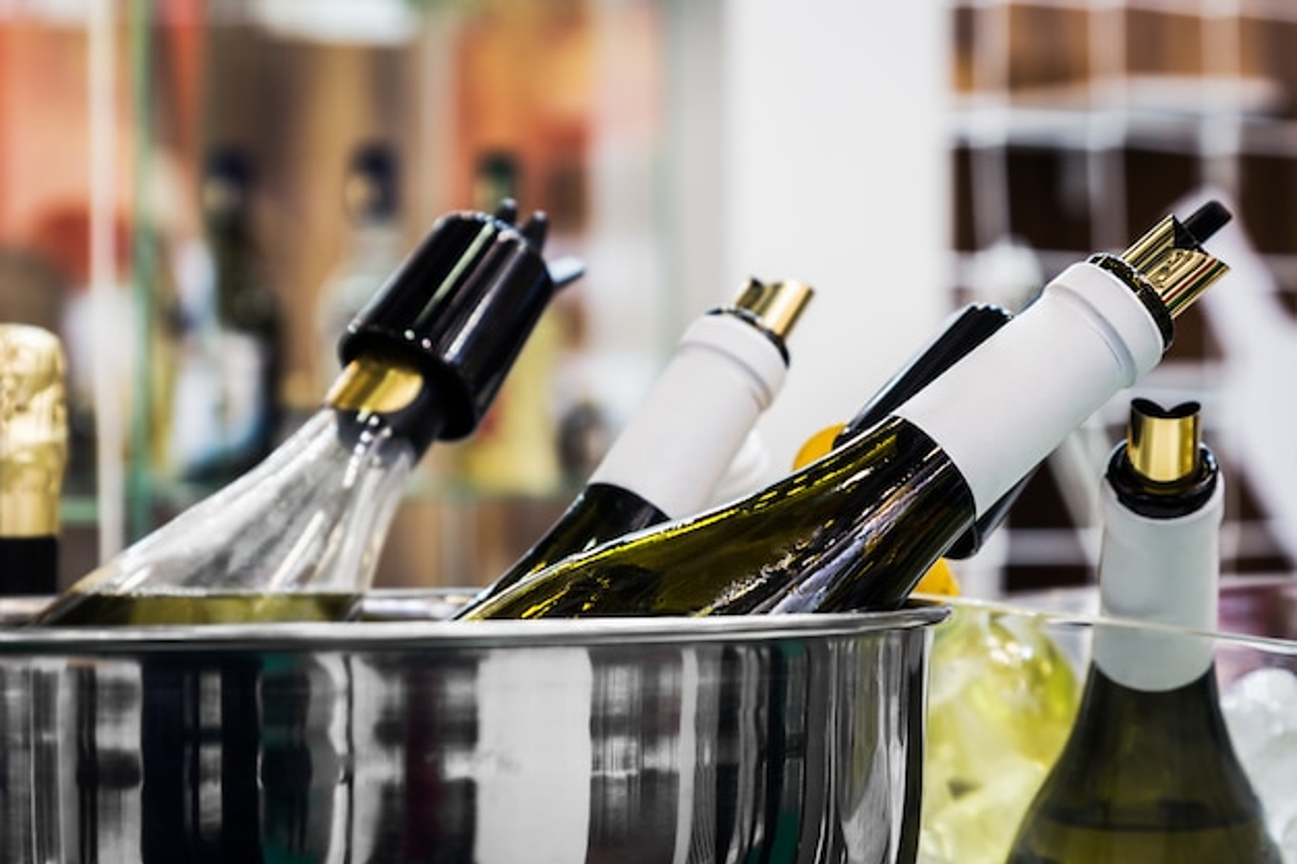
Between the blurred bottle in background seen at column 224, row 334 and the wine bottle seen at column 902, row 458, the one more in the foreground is the wine bottle.
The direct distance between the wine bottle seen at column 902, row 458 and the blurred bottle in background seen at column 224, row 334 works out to 71.4 inches.
